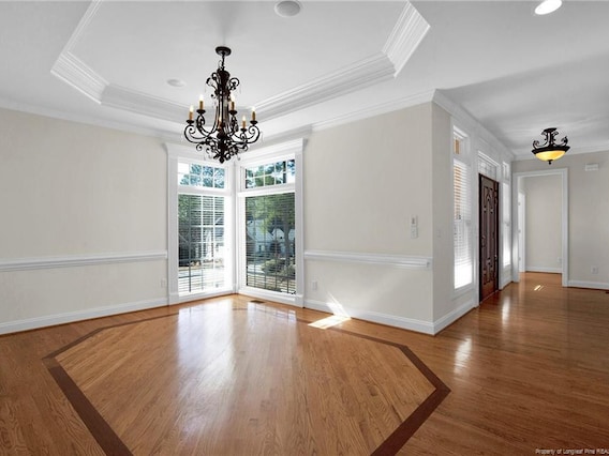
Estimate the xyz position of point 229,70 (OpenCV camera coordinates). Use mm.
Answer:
(-790, -1681, 3770)

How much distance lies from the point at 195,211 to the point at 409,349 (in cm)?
403

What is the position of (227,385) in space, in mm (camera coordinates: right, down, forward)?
(-619, 1281, 2871)

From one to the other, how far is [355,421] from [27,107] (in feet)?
16.4

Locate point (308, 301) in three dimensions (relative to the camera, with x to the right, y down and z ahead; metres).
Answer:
(0.06, 1.12, 5.41)

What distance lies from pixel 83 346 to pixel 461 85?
4938 millimetres

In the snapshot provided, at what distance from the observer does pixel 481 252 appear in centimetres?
573

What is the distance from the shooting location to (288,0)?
8.62 feet

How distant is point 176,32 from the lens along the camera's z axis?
3079 millimetres

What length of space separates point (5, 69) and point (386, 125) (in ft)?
13.3

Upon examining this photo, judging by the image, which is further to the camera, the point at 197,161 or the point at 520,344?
the point at 197,161

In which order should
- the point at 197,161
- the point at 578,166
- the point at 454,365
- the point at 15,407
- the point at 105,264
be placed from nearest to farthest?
the point at 15,407
the point at 454,365
the point at 105,264
the point at 197,161
the point at 578,166

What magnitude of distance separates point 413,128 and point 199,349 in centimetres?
343

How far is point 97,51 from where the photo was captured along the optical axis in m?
3.42

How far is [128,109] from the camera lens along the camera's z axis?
4.53 m

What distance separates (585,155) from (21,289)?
9612mm

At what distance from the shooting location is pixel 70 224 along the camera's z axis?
4.63 meters

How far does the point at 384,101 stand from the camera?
4.26 m

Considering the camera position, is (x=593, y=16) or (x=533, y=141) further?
(x=533, y=141)

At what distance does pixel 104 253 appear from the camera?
4949 millimetres

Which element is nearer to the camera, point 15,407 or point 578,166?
point 15,407

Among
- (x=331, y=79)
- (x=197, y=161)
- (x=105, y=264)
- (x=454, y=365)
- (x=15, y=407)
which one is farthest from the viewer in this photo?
(x=197, y=161)

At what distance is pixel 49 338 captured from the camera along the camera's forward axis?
4.02 metres
